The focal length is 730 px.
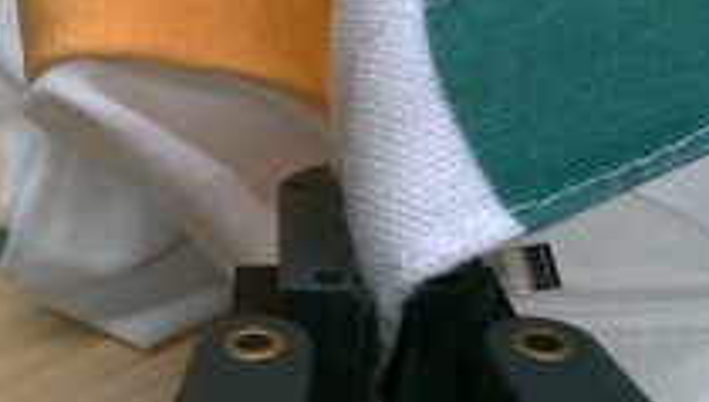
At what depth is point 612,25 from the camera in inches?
3.20

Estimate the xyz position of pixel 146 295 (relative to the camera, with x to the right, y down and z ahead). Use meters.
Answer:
(-0.053, 0.024, 0.182)

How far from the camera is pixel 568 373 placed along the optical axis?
0.070 meters

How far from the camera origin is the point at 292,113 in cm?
13.0

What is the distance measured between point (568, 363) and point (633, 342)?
4.4 cm

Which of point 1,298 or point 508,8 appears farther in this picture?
point 1,298

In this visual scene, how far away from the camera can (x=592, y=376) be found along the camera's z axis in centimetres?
6.9

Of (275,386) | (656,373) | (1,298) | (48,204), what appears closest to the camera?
(275,386)

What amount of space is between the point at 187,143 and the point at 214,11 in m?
0.025

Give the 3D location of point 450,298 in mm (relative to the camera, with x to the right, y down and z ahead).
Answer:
(10, 10, 79)

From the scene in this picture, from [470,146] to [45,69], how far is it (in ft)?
0.284

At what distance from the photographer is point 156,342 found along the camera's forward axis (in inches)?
7.53

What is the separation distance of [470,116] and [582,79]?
0.013m

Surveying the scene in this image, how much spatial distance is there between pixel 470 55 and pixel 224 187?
0.065 meters

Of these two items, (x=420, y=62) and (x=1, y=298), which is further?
(x=1, y=298)

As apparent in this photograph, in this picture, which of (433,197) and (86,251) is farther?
(86,251)

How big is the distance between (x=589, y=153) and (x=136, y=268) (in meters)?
0.126

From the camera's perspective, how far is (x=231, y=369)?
67 mm

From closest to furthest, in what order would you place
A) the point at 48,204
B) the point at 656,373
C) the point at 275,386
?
the point at 275,386, the point at 656,373, the point at 48,204

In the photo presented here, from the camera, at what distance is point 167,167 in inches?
5.31

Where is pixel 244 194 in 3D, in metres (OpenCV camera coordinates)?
(-0.020, -0.001, 0.133)

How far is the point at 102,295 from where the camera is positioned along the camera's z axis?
0.180 m

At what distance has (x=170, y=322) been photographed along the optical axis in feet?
0.614
